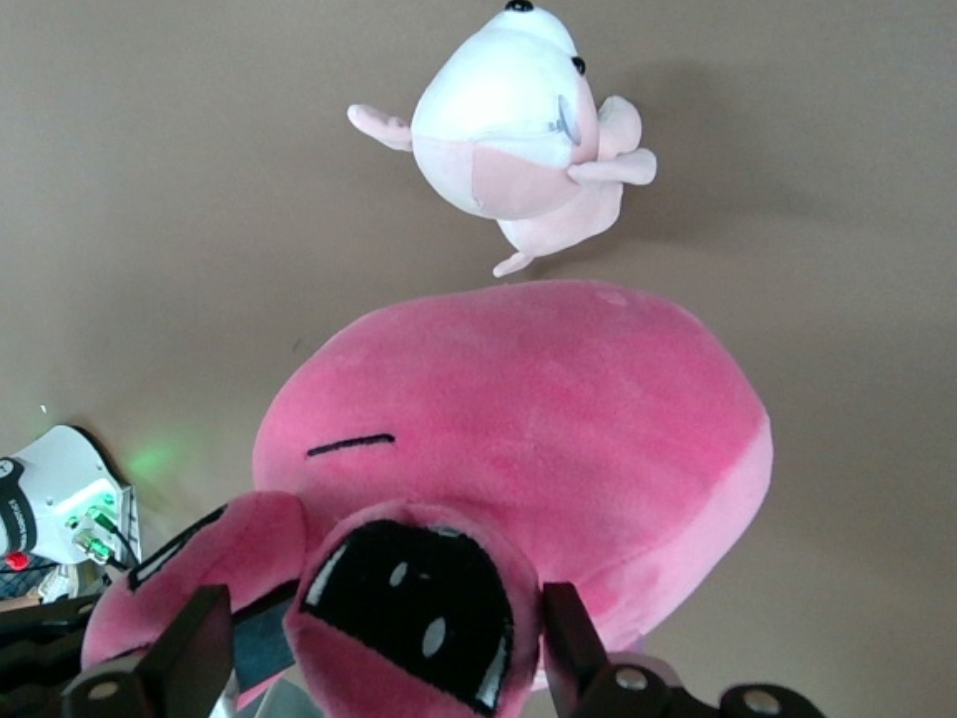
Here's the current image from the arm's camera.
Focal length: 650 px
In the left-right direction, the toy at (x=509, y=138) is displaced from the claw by 5.2 cm to the right.
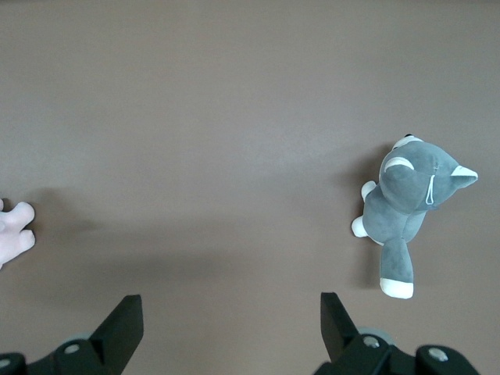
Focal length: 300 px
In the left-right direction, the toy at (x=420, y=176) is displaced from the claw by 26.8 cm to the right.
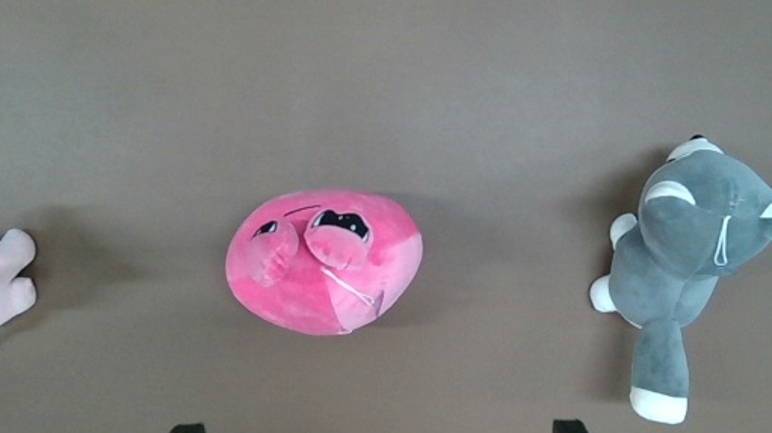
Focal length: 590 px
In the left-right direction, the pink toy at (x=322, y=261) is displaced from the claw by 6.5 cm to the left.
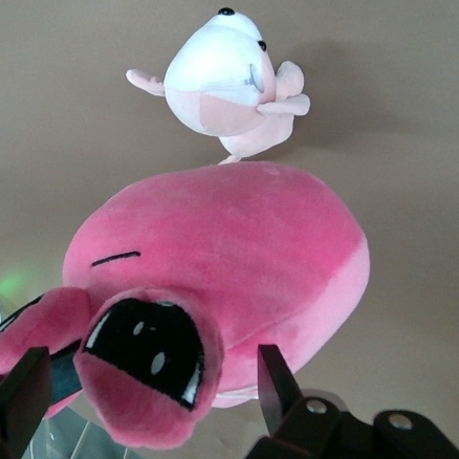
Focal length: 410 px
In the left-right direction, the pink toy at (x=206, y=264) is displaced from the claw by 2.3 cm to the right.
